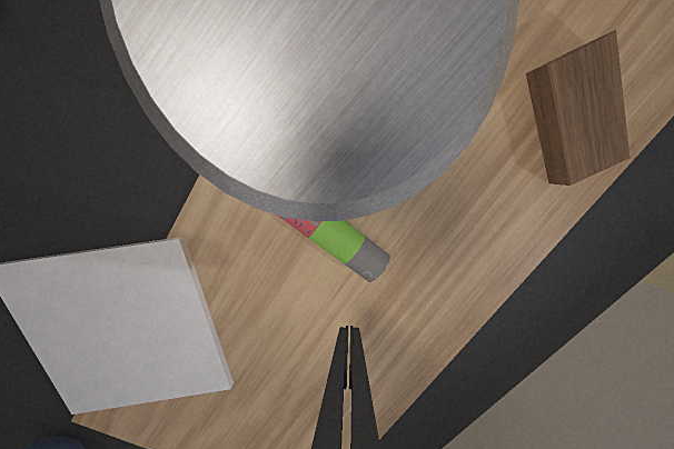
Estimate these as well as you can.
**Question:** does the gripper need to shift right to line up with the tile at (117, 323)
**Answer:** No

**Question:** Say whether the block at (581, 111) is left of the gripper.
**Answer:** No

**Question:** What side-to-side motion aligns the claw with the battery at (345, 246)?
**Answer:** Left 0.1 inches

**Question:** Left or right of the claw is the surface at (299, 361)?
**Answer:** Left

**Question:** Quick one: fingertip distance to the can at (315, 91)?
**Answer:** 4.7 inches

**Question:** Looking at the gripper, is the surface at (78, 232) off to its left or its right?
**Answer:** Left

